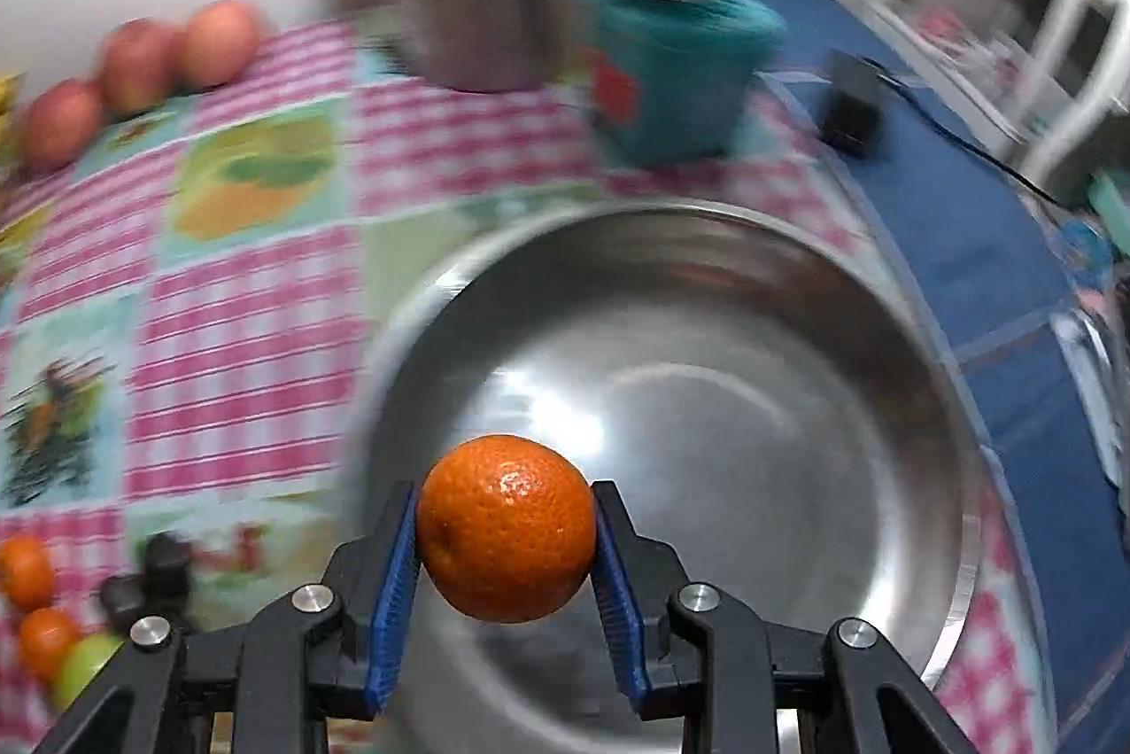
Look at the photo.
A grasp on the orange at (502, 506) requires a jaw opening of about 4 cm.
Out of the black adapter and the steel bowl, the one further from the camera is the black adapter.
